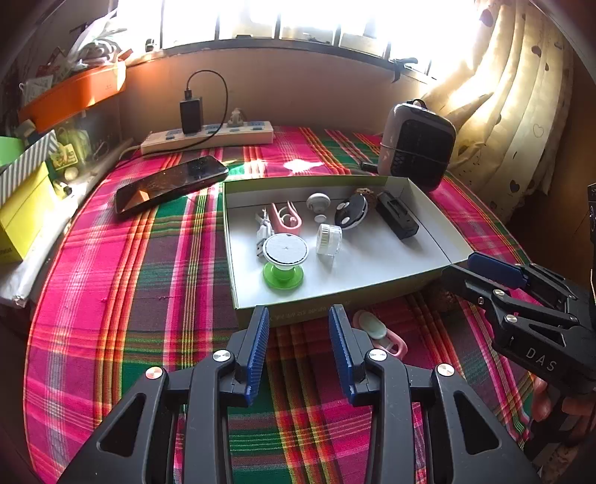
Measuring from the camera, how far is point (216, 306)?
0.546 feet

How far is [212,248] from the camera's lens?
20.5 cm

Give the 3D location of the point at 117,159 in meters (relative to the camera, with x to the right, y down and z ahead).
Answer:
(-0.376, -0.194, 0.339)

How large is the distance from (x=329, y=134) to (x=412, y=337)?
1.518ft

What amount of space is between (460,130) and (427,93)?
201 millimetres

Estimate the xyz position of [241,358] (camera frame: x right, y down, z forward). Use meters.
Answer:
(-0.021, 0.039, 0.077)

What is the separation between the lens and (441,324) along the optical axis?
174mm

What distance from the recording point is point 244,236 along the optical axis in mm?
216

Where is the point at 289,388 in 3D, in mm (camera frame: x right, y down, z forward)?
(-5, 90, 133)

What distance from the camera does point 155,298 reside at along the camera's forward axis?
0.16 m

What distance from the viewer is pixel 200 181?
26.4 centimetres

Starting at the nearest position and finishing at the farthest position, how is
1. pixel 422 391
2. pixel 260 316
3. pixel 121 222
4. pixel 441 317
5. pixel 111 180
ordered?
pixel 422 391 < pixel 260 316 < pixel 441 317 < pixel 121 222 < pixel 111 180

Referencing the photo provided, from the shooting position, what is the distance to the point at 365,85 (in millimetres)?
441

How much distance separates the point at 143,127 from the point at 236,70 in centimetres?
27.0

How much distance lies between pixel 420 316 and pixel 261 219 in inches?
6.95

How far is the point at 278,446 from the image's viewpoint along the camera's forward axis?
4.11 inches

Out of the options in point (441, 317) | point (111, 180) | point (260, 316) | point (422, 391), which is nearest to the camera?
point (422, 391)

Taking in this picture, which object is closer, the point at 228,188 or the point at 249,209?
the point at 228,188

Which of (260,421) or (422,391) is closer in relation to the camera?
(422,391)

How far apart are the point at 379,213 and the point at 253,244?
158mm

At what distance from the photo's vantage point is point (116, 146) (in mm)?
378

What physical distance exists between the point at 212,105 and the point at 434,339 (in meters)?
0.59
